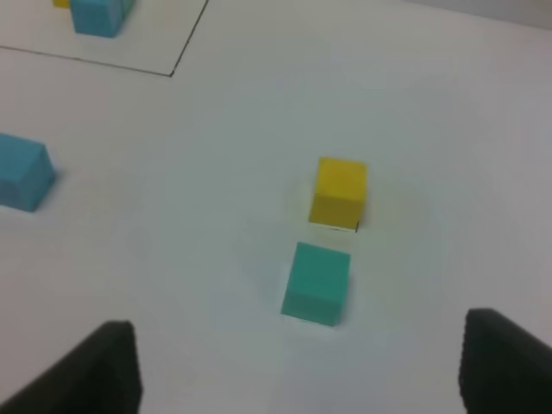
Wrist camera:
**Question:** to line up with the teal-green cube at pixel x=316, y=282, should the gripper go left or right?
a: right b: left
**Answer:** a

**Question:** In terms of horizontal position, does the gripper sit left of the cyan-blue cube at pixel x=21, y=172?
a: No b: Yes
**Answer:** a

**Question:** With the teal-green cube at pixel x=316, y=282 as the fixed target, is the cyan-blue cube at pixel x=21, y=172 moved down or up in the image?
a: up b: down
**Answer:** b

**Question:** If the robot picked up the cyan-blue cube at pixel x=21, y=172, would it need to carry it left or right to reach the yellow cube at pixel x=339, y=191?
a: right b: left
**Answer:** a

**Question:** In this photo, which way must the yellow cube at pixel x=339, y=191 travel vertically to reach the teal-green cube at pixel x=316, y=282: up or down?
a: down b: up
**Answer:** a

